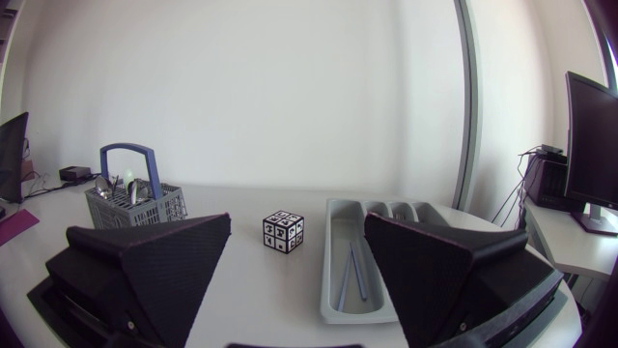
> Was the camera aimed too far left to have the basket at pixel <114, 214> centred?
no
> Sweeping sideways from the photo's centre, which direction gets you to the basket at pixel <114, 214> before you hit the edge, left or right?
left
